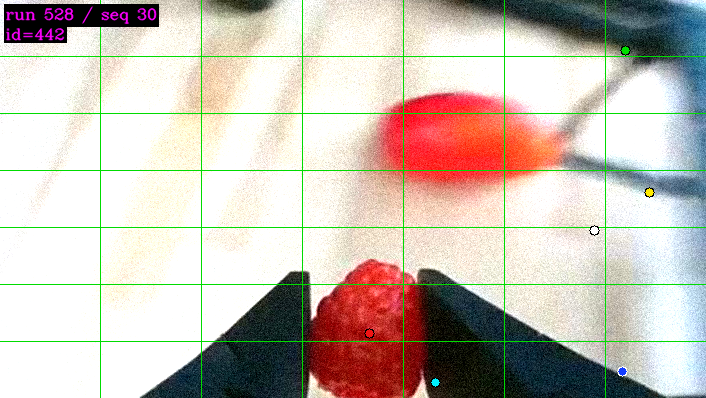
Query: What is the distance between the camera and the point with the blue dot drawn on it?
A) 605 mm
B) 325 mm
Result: B
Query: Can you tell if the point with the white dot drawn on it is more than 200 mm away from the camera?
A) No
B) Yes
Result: B
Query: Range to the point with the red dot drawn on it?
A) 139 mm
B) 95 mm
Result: B
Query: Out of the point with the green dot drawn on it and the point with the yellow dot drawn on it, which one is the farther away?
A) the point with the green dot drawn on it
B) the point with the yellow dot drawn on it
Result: A
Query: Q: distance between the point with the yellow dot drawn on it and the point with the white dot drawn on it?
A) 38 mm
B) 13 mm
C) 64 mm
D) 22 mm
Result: C
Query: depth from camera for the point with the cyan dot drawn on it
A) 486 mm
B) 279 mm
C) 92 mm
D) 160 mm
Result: C
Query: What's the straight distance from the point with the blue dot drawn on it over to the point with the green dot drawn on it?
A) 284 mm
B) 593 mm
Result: A
